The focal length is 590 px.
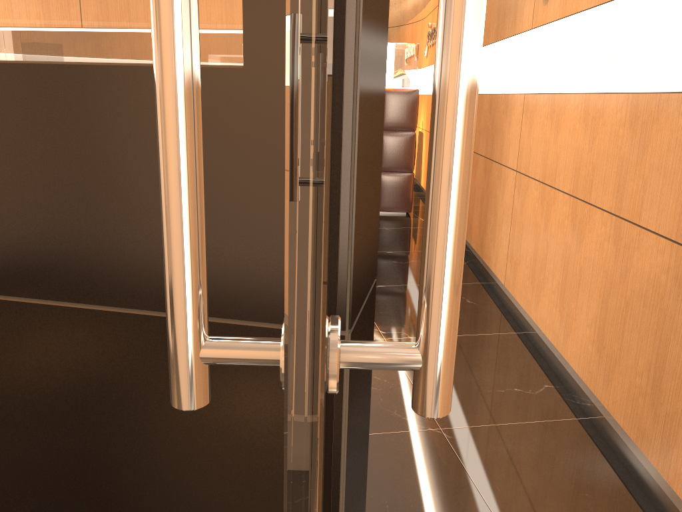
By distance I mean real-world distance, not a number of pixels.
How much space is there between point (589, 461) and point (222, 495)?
166 cm

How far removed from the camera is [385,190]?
7.18 metres

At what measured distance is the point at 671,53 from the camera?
2180 mm

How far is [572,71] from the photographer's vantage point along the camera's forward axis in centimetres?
313

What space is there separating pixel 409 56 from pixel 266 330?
6158 mm

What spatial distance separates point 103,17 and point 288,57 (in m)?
1.07

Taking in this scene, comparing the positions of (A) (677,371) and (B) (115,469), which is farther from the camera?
(A) (677,371)

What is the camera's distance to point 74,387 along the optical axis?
1.38m

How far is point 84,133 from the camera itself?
1213 millimetres

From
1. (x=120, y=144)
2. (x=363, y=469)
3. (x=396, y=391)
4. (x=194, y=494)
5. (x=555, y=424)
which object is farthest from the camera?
(x=396, y=391)

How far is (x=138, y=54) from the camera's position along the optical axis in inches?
45.4

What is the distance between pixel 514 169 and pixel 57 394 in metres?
3.44

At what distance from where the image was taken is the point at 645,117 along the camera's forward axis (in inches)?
92.1

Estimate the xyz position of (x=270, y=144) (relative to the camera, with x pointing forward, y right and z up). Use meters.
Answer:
(1.14, -0.14, 0.22)

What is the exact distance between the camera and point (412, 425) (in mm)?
2624

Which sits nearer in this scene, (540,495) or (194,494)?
(194,494)

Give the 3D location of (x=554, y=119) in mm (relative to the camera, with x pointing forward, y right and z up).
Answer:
(3362, 1215, 775)

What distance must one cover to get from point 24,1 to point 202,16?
1.23 feet

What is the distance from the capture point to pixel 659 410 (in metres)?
2.18

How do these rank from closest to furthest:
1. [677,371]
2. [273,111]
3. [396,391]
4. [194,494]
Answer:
1. [273,111]
2. [194,494]
3. [677,371]
4. [396,391]

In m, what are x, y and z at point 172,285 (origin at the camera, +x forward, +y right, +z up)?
(0.34, -0.10, -0.02)

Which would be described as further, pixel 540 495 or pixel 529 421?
pixel 529 421

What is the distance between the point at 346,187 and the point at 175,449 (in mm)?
739
